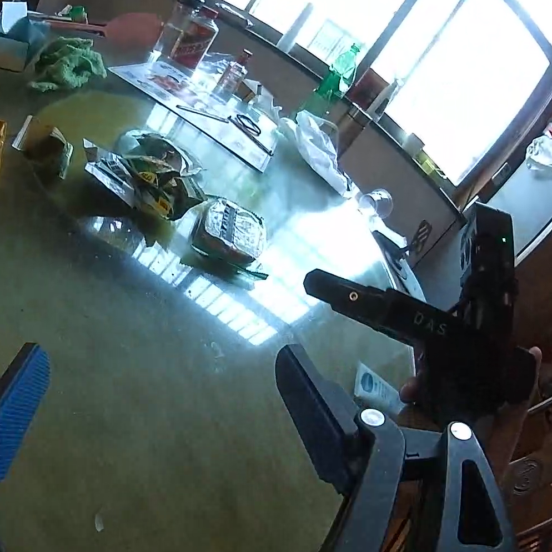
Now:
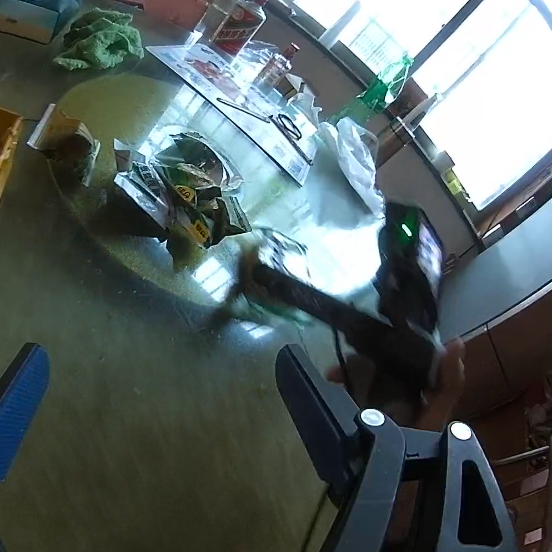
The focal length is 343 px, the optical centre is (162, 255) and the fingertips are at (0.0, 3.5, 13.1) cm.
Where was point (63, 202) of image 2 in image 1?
[45, 195]
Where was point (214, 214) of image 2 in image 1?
[173, 191]
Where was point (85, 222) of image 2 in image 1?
[65, 208]
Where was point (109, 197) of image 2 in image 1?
[82, 185]
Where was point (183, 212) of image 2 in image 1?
[147, 193]
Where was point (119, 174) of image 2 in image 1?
[89, 163]
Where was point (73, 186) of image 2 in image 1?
[52, 181]
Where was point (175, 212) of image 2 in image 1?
[141, 194]
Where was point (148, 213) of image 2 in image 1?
[117, 194]
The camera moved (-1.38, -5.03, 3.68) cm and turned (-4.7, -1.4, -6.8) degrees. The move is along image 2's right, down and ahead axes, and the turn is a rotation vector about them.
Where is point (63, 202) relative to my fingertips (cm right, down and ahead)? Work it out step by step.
In image 1: (45, 195)
Lens distortion: small
With the camera's turn undone = (45, 195) rotated by (4.7, 1.4, 6.8) degrees = (62, 153)
Shift in y = 153 − 202 = -49 px
Pixels from centre = 153 − 255 = -102 px
Depth = (focal length × move down − pixels from centre × move ahead) / shift = (343 × (-5.03) − (-102) × 3.68) / (-49) = (-1725.29 − (-375.36)) / (-49) = -1349.93 / (-49) = 27.5 cm
Right of the camera ≈ -8.3 cm
Down from the camera ≈ -4.4 cm
From the fingertips = (right, down, depth) − fingertips = (-8.3, -4.4, 27.5) − (0.0, 3.5, 13.1) = (-8.3, -7.9, 14.4) cm
Between the fingers? no
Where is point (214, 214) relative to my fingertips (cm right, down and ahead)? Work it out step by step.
In image 1: (173, 191)
Lens distortion: small
With the camera's turn undone = (173, 191) rotated by (4.7, 1.4, 6.8) degrees = (191, 164)
Shift in y = 164 − 214 = -50 px
Pixels from centre = 164 − 255 = -91 px
Depth = (focal length × move down − pixels from centre × move ahead) / shift = (343 × (-5.03) − (-91) × 3.68) / (-50) = (-1725.29 − (-334.88)) / (-50) = -1390.41 / (-50) = 27.8 cm
Right of the camera = (x − centre x) × depth / focal length = (214 − 162) × 27.8 / 343 = 4.2 cm
Down from the camera = (y − centre y) × depth / focal length = (214 − 255) × 27.8 / 343 = -3.3 cm
From the fingertips = (right, down, depth) − fingertips = (4.2, -3.3, 27.8) − (0.0, 3.5, 13.1) = (4.2, -6.8, 14.7) cm
Between the fingers? no
